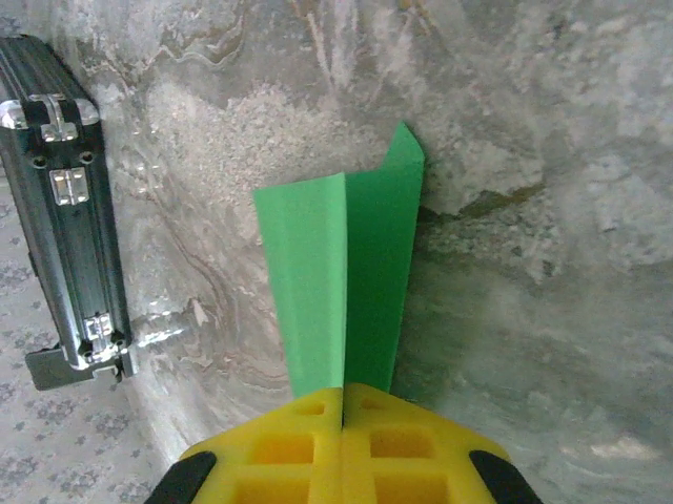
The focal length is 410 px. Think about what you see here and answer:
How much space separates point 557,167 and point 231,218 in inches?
5.63

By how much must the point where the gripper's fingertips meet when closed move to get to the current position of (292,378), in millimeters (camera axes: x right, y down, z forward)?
(-20, 17, 77)

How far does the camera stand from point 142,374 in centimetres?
49.2

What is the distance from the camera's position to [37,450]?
0.60 m

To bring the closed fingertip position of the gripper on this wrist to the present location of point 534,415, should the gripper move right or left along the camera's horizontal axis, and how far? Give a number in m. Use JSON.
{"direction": "right", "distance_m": 0.043}

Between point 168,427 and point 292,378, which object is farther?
point 168,427

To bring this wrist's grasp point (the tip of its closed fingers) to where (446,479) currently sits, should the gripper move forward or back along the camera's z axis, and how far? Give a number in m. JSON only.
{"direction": "back", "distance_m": 0.035}

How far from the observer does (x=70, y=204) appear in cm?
34.4

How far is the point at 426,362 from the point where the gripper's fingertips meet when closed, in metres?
0.03

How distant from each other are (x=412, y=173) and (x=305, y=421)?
0.06m

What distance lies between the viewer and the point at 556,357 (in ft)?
0.28

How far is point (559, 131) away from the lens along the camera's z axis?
0.238 ft

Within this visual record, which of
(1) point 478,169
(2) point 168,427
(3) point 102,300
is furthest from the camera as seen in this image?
(2) point 168,427

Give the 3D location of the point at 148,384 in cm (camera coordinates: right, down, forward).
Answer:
(-22.2, 15.6, 47.9)

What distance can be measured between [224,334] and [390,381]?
138mm

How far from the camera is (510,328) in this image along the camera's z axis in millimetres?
91

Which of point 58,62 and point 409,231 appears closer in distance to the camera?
point 409,231

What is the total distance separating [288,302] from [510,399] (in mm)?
88

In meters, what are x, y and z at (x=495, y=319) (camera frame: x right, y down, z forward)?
(0.036, 0.015, 0.093)

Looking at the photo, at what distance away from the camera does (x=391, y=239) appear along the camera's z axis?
4.13 inches

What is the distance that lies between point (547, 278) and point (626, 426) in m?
0.03

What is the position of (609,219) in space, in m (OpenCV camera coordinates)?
(0.047, -0.006, 0.070)

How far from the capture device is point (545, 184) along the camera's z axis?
0.08 m

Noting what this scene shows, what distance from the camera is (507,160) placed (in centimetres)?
8.1

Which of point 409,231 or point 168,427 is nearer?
point 409,231

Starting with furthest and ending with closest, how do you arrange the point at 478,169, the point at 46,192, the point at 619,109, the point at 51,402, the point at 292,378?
the point at 51,402
the point at 46,192
the point at 292,378
the point at 478,169
the point at 619,109
